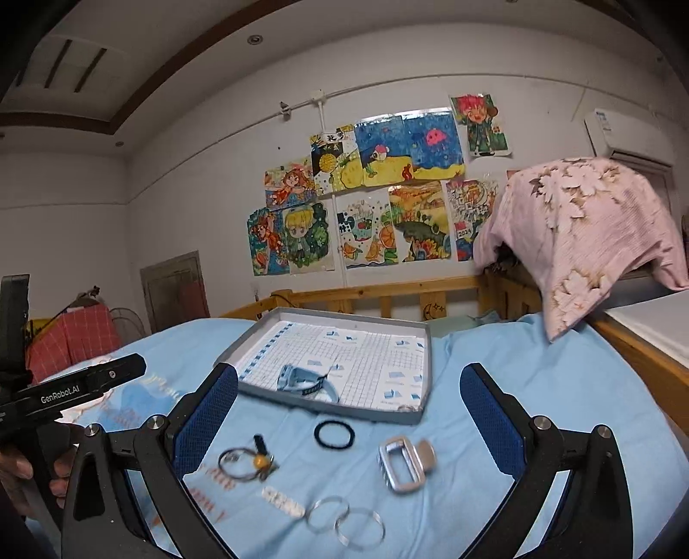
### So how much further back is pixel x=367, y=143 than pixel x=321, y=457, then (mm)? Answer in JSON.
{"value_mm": 905}

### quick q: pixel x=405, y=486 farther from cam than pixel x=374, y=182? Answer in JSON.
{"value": false}

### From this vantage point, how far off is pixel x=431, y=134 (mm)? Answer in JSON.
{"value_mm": 1074}

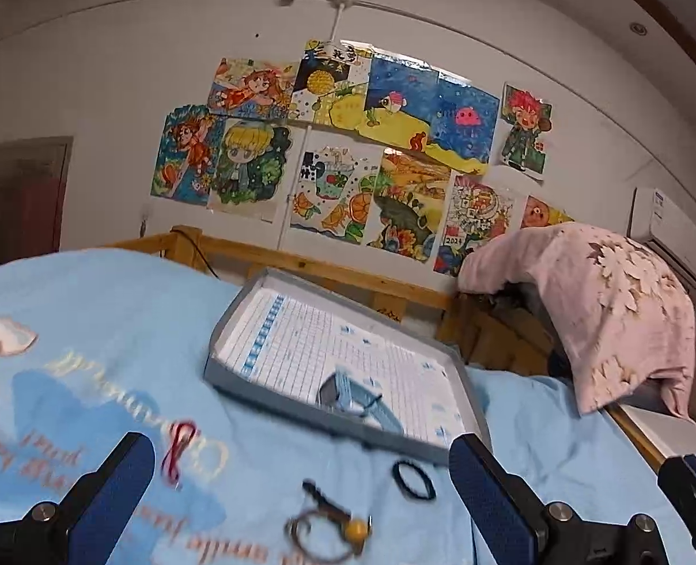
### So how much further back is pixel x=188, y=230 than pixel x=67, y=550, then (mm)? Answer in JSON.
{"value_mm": 1153}

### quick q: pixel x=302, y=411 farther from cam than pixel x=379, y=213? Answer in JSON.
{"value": false}

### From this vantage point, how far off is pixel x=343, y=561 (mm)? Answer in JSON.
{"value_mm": 199}

